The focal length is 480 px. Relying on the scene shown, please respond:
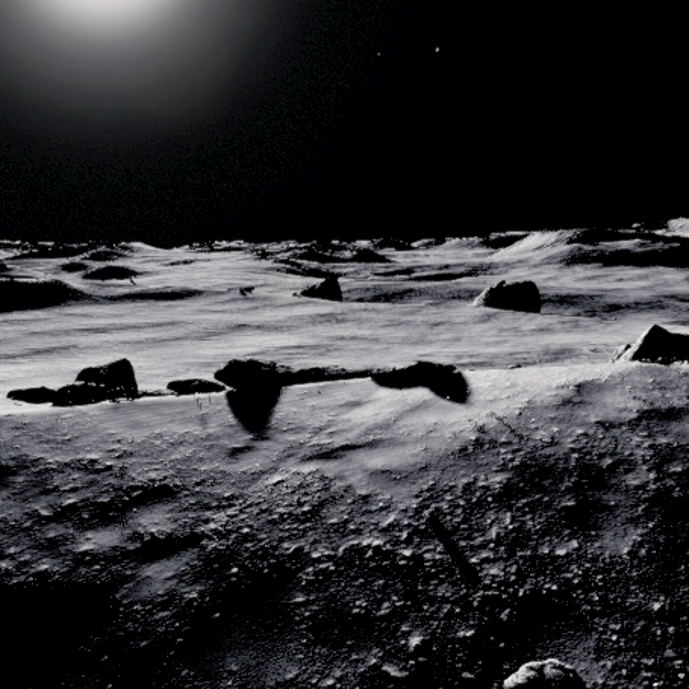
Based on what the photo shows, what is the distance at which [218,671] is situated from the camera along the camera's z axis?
10.7 feet

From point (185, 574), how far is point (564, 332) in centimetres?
7102

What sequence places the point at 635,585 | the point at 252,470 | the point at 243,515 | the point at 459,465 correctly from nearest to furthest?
the point at 635,585
the point at 243,515
the point at 459,465
the point at 252,470

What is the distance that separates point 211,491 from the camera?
5.49 meters

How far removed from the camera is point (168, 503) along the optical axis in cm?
525

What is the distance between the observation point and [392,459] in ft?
18.3

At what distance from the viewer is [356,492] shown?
5.03m

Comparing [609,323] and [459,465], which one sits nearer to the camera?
[459,465]

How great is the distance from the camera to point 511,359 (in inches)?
2011

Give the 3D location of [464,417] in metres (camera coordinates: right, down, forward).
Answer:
(1.61, 0.99, 6.50)

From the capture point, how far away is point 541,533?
4.22 metres

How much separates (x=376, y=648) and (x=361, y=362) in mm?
46552

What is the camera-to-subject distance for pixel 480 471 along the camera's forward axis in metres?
5.18

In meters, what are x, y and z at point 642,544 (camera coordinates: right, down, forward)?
(2.50, 1.68, 4.01)

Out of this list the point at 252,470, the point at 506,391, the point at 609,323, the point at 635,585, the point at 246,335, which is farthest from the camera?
the point at 609,323

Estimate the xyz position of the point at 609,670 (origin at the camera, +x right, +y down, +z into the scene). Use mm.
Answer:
(1713, 2105, 3013)

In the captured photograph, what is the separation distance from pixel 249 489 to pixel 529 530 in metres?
3.02

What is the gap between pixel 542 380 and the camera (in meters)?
7.39

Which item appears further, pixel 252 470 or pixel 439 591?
pixel 252 470

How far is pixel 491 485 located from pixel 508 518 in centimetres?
52

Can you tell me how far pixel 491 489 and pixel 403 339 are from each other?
60.4 meters

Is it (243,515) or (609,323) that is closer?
(243,515)

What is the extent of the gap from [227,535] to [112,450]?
2.78m
